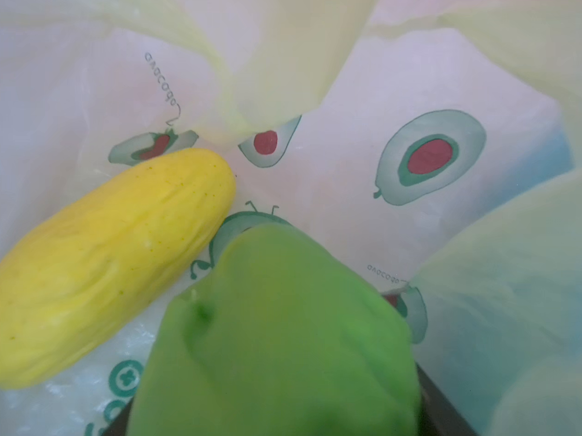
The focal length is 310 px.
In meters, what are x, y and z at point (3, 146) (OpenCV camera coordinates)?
(-0.156, -0.037, 0.163)

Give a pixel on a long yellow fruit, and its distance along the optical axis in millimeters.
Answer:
[97,268], 124 millimeters

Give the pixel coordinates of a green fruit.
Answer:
[275, 355]

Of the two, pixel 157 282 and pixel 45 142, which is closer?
pixel 157 282

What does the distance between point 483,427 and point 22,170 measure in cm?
24.6

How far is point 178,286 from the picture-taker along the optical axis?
0.170 metres

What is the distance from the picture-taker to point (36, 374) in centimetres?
11.9

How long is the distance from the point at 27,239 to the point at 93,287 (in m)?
0.036

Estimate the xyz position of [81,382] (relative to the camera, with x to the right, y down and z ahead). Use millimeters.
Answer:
(-98, 71, 151)

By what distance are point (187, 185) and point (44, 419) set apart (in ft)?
0.376

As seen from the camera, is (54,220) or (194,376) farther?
(54,220)

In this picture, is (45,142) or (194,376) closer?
(194,376)

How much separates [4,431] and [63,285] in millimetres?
75

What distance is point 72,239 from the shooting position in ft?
0.405

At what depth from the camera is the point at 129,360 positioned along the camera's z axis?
15.8 cm

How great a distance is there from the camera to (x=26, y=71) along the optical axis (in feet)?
0.572

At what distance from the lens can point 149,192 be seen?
0.454 ft

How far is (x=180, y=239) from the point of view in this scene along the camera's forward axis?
0.144 m

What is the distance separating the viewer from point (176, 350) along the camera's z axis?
7.5cm
